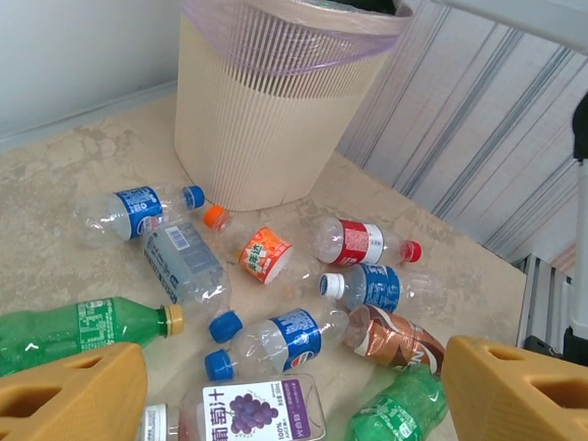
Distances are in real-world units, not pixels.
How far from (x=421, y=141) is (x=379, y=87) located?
0.425 ft

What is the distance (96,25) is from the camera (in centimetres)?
62.8

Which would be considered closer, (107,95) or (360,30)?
(360,30)

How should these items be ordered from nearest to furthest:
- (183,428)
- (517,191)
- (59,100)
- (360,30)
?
(183,428) → (360,30) → (59,100) → (517,191)

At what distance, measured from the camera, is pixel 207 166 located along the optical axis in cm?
54.0

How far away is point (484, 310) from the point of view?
23.53 inches

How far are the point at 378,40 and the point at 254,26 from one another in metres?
0.141

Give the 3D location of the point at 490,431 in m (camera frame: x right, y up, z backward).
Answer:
(0.037, -0.039, -0.075)

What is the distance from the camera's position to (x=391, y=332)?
1.427 feet

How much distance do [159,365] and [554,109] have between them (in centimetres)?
66.8

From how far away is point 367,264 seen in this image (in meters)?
0.497

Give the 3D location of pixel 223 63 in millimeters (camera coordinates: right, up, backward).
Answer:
(-77, 172, -429)

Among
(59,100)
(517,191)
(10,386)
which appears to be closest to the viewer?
(10,386)

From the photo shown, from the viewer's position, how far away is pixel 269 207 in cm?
60.3

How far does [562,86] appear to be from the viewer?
0.599 m

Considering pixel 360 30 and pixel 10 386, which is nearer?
pixel 10 386

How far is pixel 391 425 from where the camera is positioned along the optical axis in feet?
1.188

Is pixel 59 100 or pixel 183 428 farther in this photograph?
pixel 59 100

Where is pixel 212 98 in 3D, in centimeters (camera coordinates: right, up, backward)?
(-9.8, 14.7, -47.1)

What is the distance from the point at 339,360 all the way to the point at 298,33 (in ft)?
1.166

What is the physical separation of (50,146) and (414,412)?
565mm

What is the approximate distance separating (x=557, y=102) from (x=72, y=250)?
0.716m

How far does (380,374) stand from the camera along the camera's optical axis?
464 millimetres
